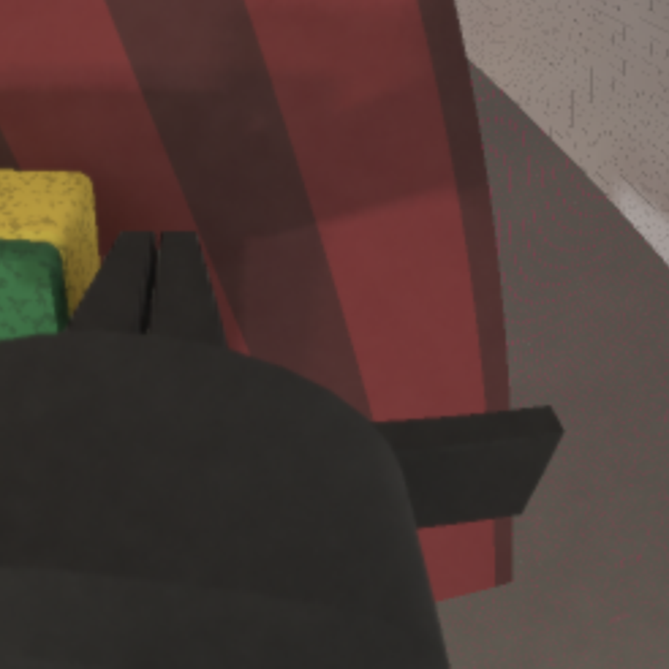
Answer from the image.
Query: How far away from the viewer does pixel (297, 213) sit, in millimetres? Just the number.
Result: 133
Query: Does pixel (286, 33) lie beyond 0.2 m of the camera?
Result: no
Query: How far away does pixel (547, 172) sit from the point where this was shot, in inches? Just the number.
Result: 45.9
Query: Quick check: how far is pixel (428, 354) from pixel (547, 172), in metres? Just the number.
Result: 1.111
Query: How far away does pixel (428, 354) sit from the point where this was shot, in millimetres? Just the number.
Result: 164
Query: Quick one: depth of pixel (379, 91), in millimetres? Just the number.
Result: 118
